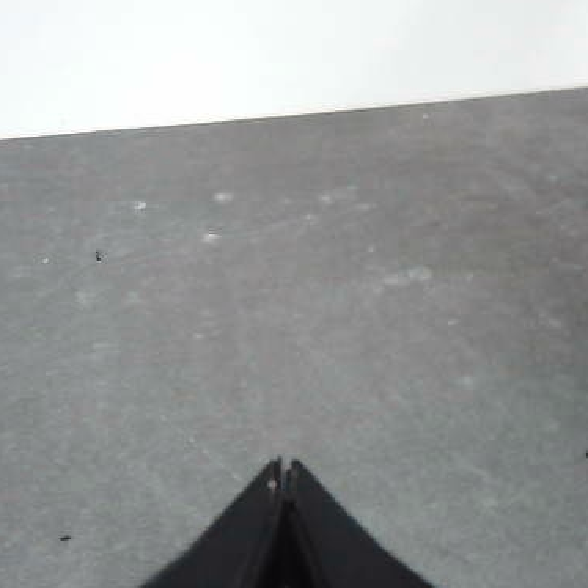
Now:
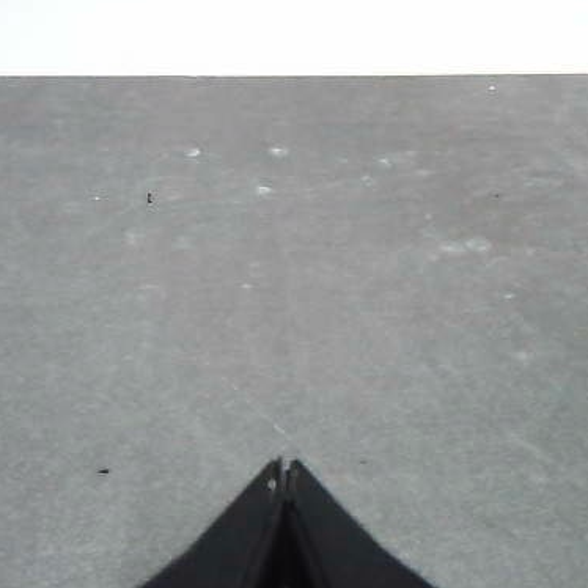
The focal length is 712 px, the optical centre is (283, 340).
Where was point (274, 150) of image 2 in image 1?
[218, 196]
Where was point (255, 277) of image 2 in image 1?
[206, 326]
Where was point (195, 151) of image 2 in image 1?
[141, 204]
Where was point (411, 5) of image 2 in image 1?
[340, 44]
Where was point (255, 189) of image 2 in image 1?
[202, 237]
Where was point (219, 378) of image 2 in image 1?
[175, 431]
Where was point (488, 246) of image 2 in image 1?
[429, 274]
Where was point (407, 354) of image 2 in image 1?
[358, 390]
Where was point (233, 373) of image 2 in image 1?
[189, 425]
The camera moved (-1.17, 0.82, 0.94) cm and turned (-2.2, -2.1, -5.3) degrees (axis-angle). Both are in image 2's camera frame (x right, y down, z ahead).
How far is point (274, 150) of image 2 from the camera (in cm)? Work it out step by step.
In image 1: (218, 196)
Lens distortion: small
Corrected for the turn = (218, 196) rotated by (2.2, 2.1, 5.3) degrees = (259, 163)
Shift in x = 259 - 274 = -15 px
Pixels from centre = 259 - 283 = -24 px
Depth = (focal length * move right - pixels from centre * move ahead) / shift = (712 * (-1.17) - (-24) * 0.94) / (-15) = (-833.04 - (-22.56)) / (-15) = -810.48 / (-15) = 54.0 cm
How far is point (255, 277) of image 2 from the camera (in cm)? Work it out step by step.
In image 1: (206, 326)
Lens distortion: small
Corrected for the turn = (206, 326) rotated by (2.2, 2.1, 5.3) degrees = (235, 293)
Shift in x = 235 - 255 = -20 px
Pixels from centre = 235 - 283 = -48 px
Depth = (focal length * move right - pixels from centre * move ahead) / shift = (712 * (-1.17) - (-48) * 0.94) / (-20) = (-833.04 - (-45.12)) / (-20) = -787.92 / (-20) = 39.4 cm
